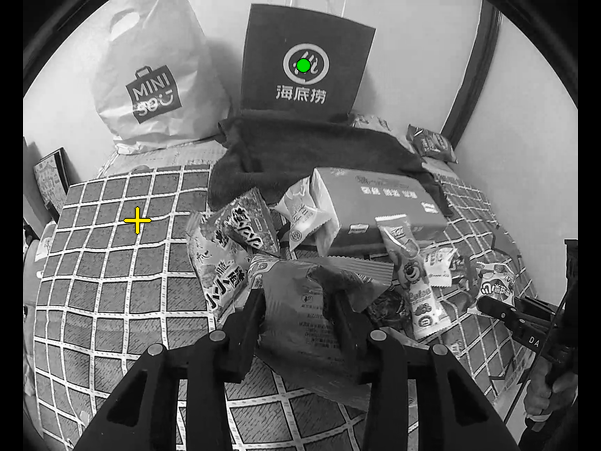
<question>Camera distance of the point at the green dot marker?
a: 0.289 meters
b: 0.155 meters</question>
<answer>a: 0.289 meters</answer>
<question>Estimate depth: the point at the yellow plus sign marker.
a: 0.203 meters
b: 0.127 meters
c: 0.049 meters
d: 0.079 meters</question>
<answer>a: 0.203 meters</answer>
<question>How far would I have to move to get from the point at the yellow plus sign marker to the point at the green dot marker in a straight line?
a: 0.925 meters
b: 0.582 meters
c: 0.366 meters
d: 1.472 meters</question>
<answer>c: 0.366 meters</answer>
